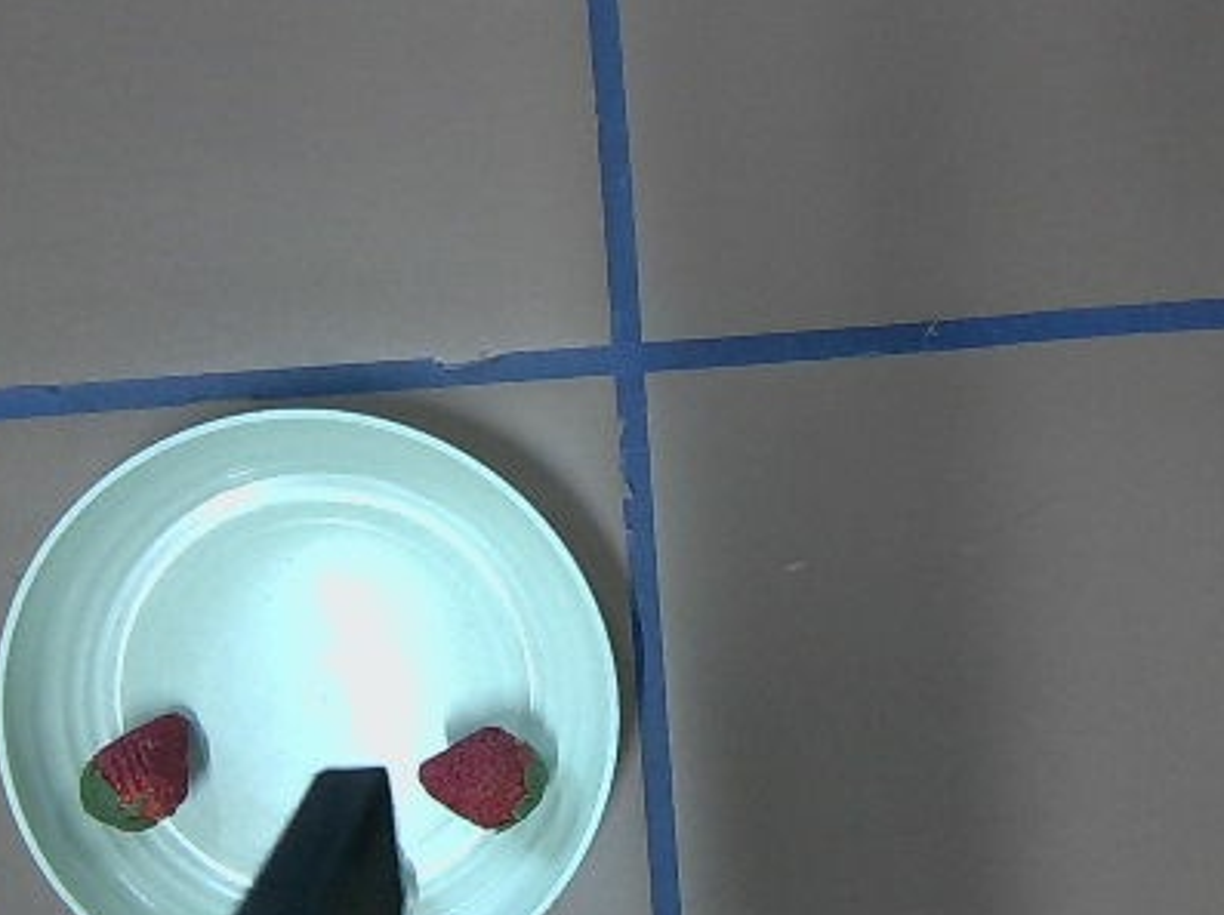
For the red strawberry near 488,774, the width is 3.3cm.
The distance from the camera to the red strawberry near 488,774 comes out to 45.8cm.
